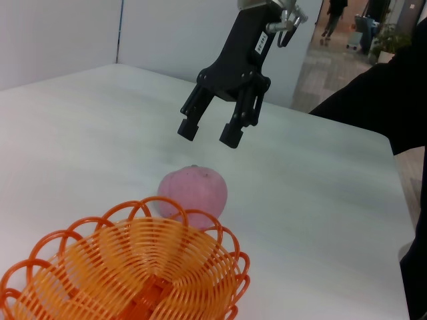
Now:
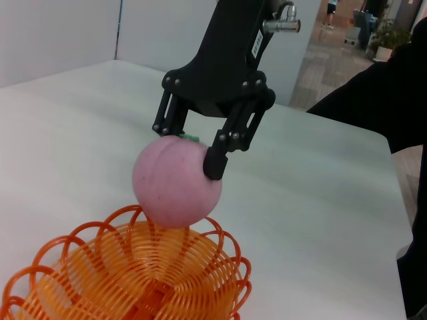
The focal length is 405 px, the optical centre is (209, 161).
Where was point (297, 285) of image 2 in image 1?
[298, 281]
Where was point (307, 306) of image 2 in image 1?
[308, 302]
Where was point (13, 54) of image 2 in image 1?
[14, 57]
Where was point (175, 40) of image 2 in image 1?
[176, 43]
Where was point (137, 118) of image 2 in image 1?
[137, 119]
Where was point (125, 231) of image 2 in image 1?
[124, 226]
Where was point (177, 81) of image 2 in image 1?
moved
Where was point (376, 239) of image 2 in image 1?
[378, 236]
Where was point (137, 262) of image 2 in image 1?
[136, 257]
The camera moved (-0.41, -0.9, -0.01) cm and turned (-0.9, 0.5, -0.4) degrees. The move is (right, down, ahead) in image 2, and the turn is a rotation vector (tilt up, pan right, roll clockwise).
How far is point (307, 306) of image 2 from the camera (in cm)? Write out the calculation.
Match in image 1: (308, 302)
Lens distortion: small
Corrected for the turn = (308, 302) rotated by (0.9, -0.5, 0.4) degrees = (303, 295)
Shift in y = 295 − 306 = -11 px
Pixels from centre = 295 − 161 = 134 px
Depth = (focal length × move down − pixels from centre × move ahead) / shift = (405 × (-0.9) − 134 × (-0.01)) / (-11) = (-364.5 − (-1.34)) / (-11) = -363.16 / (-11) = 33.0 cm
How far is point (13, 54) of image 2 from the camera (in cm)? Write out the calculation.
Match in image 1: (14, 57)
Lens distortion: small
Corrected for the turn = (14, 57) rotated by (0.9, -0.5, 0.4) degrees = (10, 48)
Shift in y = 48 − 54 = -6 px, too small to triangulate
Estimated depth ≈ 61.1 cm
